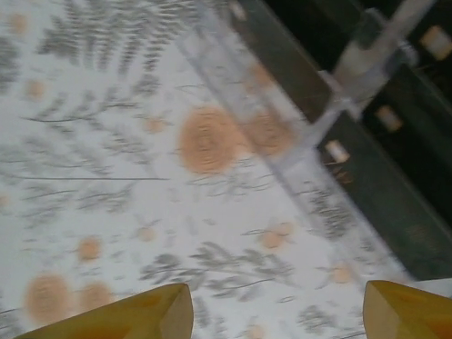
Input: Depth estimate for the credit cards near 407,191, please. No need to be exact. Answer in a sentence.
Output: It's about 145 mm away.
Input: Compute the x-y correction (tool frame, no approach) needed to point the gripper at the credit cards near 407,191. No need to be exact. Answer in a sentence.
Output: You'd go 54 mm right and 0 mm up.
